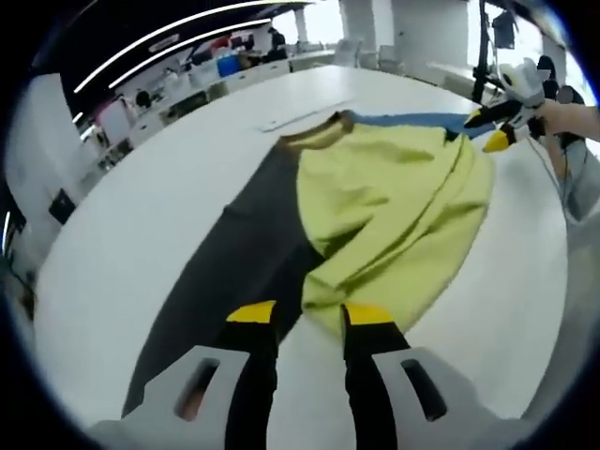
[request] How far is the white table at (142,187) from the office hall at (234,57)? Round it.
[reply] 220 cm
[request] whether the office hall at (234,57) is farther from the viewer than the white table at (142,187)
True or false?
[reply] true
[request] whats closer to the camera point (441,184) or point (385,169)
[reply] point (441,184)
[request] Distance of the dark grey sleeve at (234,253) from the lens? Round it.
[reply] 18 cm
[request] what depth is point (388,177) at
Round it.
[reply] 21 cm
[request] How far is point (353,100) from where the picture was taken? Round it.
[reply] 42 cm
